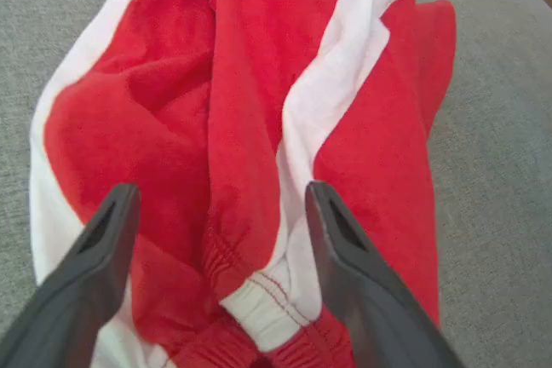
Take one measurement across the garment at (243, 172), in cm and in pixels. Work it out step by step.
True size ≈ 14.5 cm
Edge pixels: (30, 167), (430, 178)
Size in pixels = sqrt((430 - 30)^2 + (178 - 167)^2) = 400 px
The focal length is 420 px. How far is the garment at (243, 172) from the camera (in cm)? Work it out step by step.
Depth = focal length * true size / size in pixels = 420 * 14.5 / 400 = 15.2 cm
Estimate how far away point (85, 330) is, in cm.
7.2
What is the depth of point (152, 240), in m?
0.134
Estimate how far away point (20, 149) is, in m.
0.149
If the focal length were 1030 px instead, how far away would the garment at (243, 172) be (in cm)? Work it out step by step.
Depth = focal length * true size / size in pixels = 1030 * 14.5 / 400 = 37.3 cm
